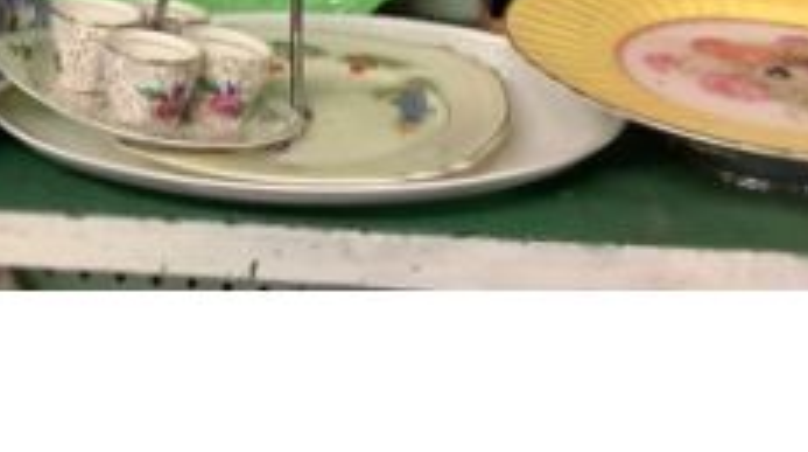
> Could you work out the distance between the decorative plate at <508, 162> and pixel <92, 89>?
[A] 11.4 centimeters [B] 19.8 centimeters
B
> What's the depth to the small floral cup at <229, 78>?
[A] 53.5 centimeters [B] 109.4 centimeters
B
> How far from the camera would you say the decorative plate at <508, 162> is?
[A] 56.1 centimeters [B] 106.4 centimeters
B
> Please give distance of the small floral cup at <229, 78> from pixel <229, 176>.
[A] 3.5 centimeters [B] 7.1 centimeters [C] 1.7 centimeters
B
> Find the real distance, not the image one, between pixel <704, 54> and pixel <302, 240>.
[A] 71.1 centimeters [B] 23.8 centimeters [C] 41.1 centimeters
B
> How far away does pixel <92, 89> sit from the point where this was shot?
[A] 109.6 centimeters [B] 65.8 centimeters
A
